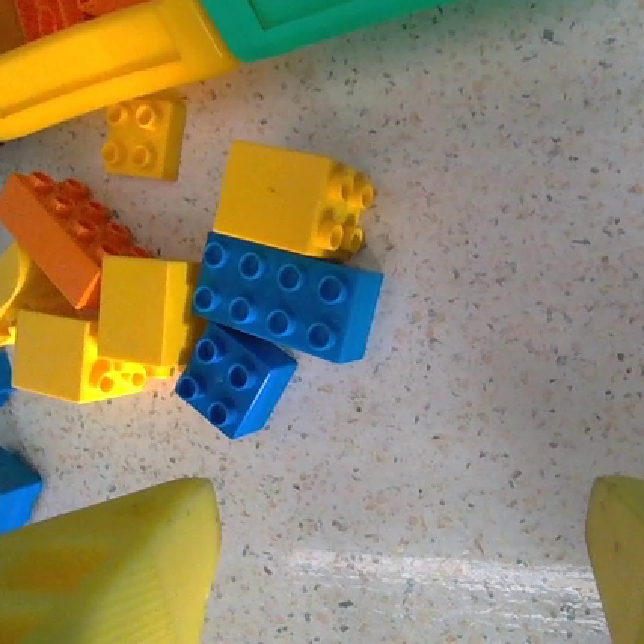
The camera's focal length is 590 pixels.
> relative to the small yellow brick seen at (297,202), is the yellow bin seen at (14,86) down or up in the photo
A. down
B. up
B. up
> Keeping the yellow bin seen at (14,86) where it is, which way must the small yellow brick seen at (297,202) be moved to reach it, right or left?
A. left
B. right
A. left
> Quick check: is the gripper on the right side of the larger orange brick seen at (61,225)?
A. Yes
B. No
A. Yes
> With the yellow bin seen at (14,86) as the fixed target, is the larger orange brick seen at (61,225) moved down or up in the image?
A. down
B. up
B. up
